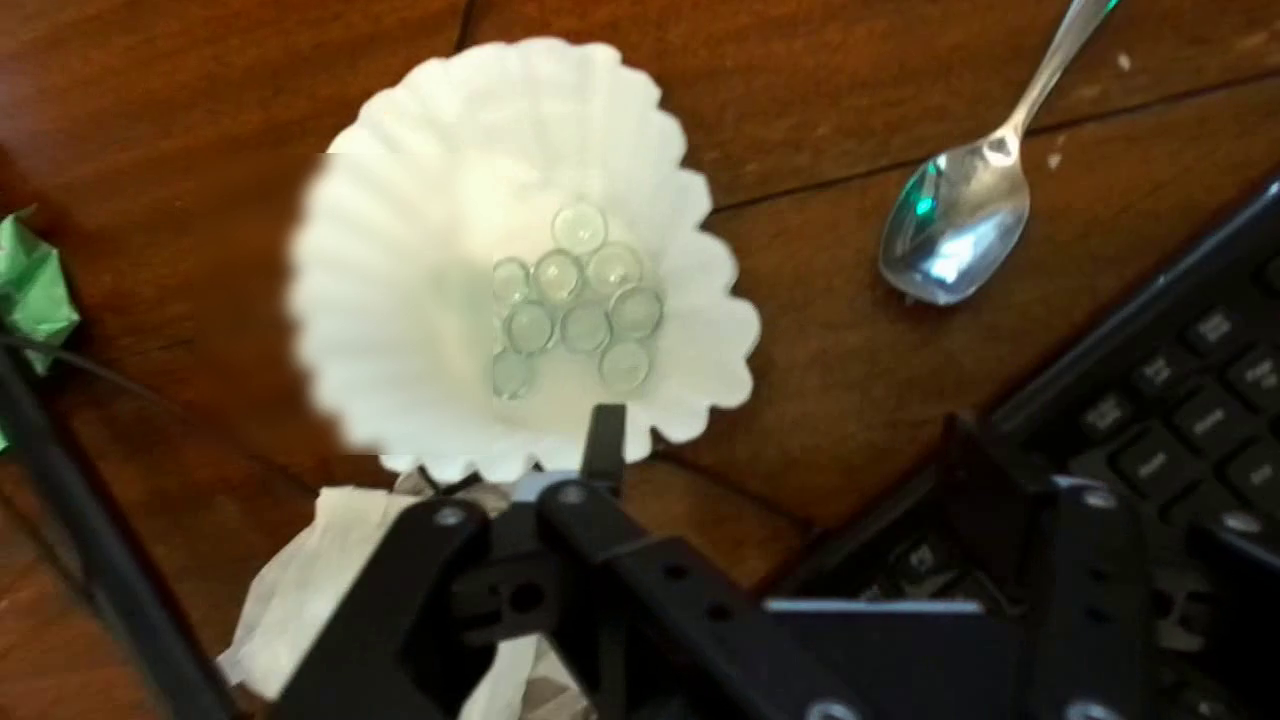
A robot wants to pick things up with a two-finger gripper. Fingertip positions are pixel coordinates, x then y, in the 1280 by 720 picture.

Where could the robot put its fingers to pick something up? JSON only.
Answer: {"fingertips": [[885, 160], [1051, 253]]}

